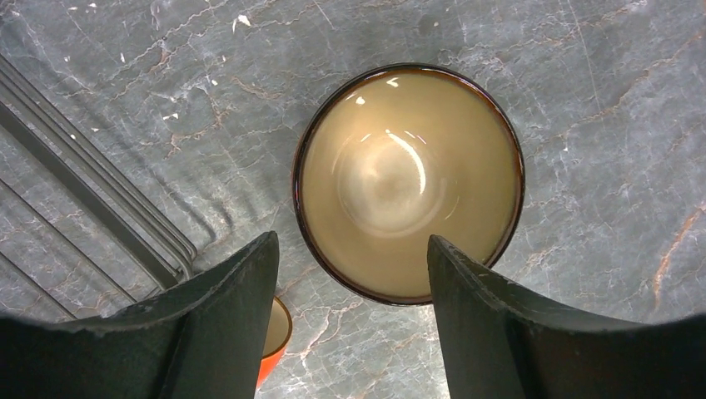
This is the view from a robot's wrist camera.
Which way should the end effector shift to line up with the tan bowl @ (408, 174), left or right?
=> Right
Would the hand remain short of the tan bowl @ (408, 174) following a 3.5 cm forward move along its axis?
=> Yep
